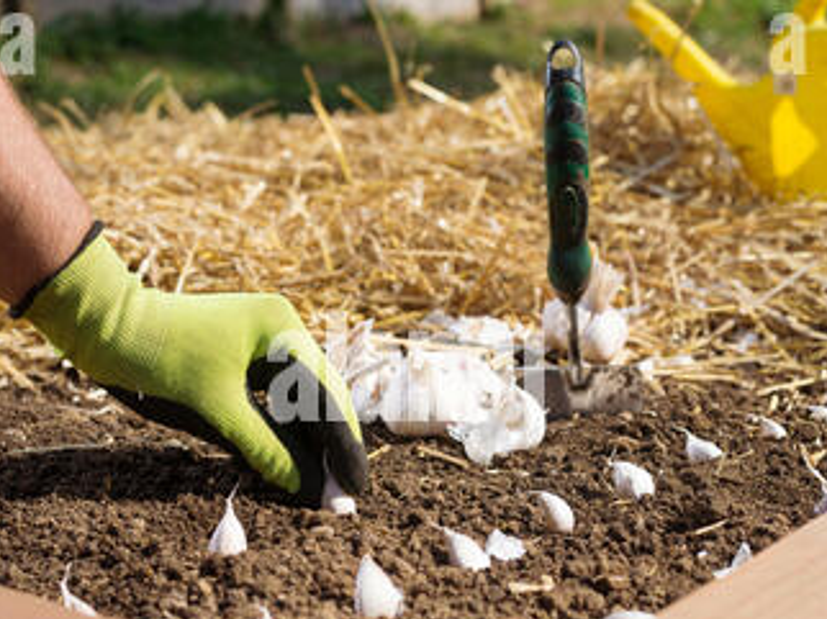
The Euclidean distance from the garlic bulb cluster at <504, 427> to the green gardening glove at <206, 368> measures 6.5 inches.
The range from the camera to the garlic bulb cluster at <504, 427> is 40.3 inches.
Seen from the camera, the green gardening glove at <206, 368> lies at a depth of 37.7 inches.
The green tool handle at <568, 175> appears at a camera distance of 37.7 inches.
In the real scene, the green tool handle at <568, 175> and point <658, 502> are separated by 6.5 inches, point to point.
